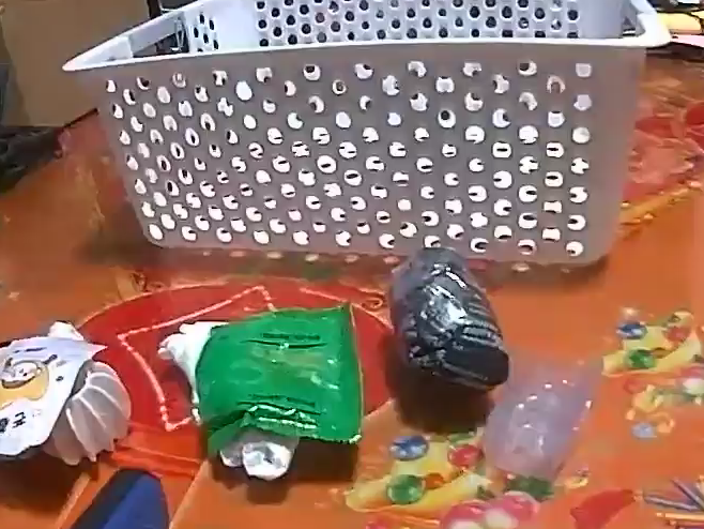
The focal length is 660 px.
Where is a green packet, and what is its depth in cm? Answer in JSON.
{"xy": [276, 374], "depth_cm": 23.6}
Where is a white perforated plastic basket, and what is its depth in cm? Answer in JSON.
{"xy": [395, 112], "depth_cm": 27.7}
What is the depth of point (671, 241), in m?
0.355
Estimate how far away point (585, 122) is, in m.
0.271
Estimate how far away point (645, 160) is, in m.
0.444
